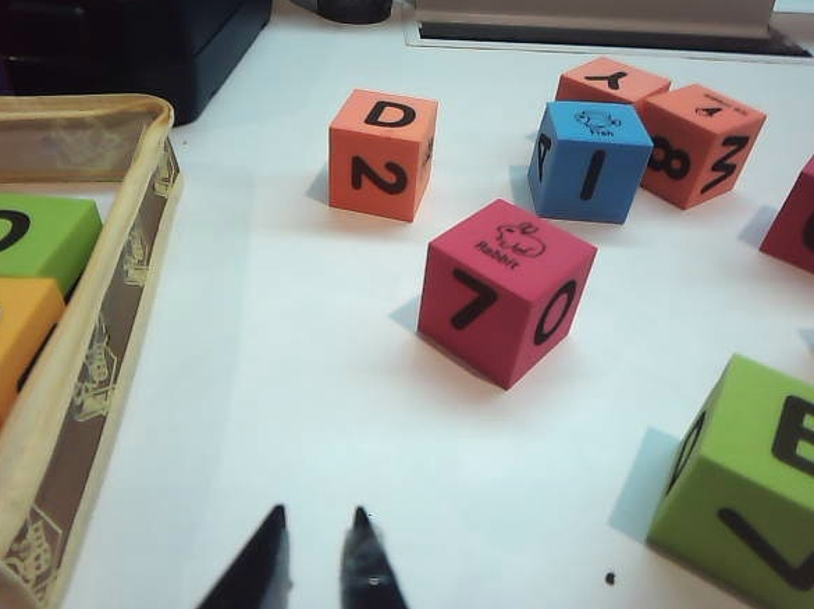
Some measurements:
Input: How far should the end effector advance along its axis to be level with the orange block at [383, 131]?
(A) 10.3 in
(B) 19.3 in
Output: A
Input: Does the lime green block at [2, 234] lie on the left-hand or right-hand side of the gripper?
(A) left
(B) right
Output: A
Input: Which side of the fingers is the red block at [505, 275] on, and how far over?
(A) 2.2 in to the left
(B) 2.2 in to the right
Output: B
Input: What is the distance between the camera and the lime green block at [2, 234]?
(A) 19.6 in
(B) 9.6 in
Output: B
Input: Please tell me the depth of the red block at [505, 275] as seen from the camera.
(A) 9.6 in
(B) 20.7 in
Output: A
Input: L/R offset to the orange block at [383, 131] from the tips?
Output: 0.3 in to the right
